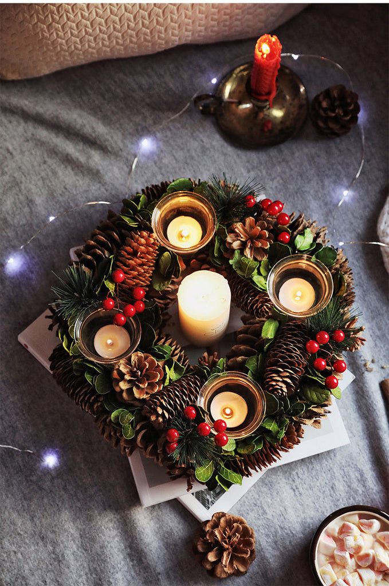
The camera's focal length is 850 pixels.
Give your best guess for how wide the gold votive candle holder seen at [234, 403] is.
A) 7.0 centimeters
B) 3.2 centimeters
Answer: A)
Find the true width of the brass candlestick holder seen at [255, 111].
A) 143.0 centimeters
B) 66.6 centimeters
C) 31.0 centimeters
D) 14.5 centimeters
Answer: D)
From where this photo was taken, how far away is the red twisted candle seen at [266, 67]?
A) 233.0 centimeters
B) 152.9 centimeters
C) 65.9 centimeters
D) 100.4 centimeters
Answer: D)
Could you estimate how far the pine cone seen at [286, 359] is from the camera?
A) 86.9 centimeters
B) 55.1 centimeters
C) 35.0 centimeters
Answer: A)
